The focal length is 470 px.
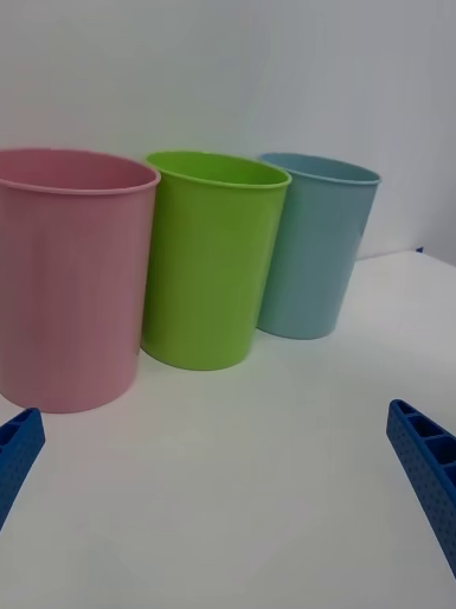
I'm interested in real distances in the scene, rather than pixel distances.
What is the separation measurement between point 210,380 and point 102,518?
0.21 meters

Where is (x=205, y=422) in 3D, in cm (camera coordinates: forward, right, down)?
(46.2, -2.2, 11.6)

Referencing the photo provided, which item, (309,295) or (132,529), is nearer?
(132,529)

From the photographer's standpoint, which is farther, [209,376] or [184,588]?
[209,376]

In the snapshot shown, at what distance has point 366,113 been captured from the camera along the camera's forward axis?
74.3 cm

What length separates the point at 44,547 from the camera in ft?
1.05

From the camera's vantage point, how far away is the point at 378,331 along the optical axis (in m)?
0.69

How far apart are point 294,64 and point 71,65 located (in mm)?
304

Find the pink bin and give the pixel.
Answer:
[62,273]

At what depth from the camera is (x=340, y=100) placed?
2.281 feet

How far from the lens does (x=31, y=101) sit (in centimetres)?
45.7

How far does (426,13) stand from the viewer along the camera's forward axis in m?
0.71

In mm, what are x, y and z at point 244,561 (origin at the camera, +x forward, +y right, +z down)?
(329, 11, 178)

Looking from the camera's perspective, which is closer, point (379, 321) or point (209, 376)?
point (209, 376)

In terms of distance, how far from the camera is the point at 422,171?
90.3 centimetres

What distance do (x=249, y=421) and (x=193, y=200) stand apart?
8.87 inches

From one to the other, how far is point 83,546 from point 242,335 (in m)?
0.28

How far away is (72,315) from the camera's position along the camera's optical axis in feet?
1.32
